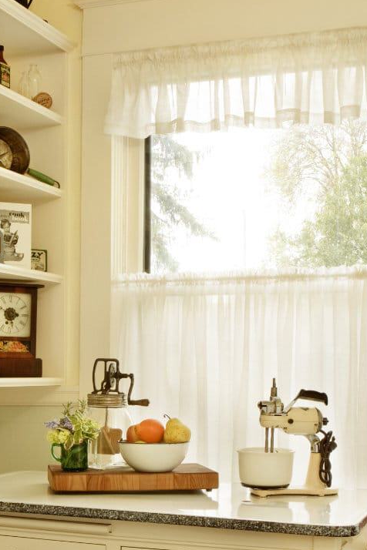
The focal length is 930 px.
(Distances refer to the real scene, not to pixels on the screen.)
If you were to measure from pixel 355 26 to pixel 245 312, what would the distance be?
1056mm

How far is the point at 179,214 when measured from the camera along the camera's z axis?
3.58 metres

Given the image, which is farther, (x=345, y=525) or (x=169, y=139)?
(x=169, y=139)

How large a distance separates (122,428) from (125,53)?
1.46 meters

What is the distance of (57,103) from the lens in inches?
145

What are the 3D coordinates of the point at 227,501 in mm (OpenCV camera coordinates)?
(130, 662, 2679)

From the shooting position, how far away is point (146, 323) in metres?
3.47

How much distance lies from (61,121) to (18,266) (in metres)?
0.61

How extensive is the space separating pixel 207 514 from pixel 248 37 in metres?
1.81

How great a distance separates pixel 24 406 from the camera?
364 cm

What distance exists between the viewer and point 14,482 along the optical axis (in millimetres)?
3072

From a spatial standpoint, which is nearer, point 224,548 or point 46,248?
point 224,548

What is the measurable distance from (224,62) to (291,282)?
838 millimetres

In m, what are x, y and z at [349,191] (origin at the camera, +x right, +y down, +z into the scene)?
(0.58, -0.29, 3.32)

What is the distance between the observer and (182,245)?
11.7 feet

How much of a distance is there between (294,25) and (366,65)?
0.31m

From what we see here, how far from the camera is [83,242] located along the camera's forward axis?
11.9 feet

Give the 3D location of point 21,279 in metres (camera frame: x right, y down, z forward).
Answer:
(-0.60, 0.02, 3.47)

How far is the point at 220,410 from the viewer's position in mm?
3325

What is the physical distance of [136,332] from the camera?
3.48m

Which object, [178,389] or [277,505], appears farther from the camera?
[178,389]
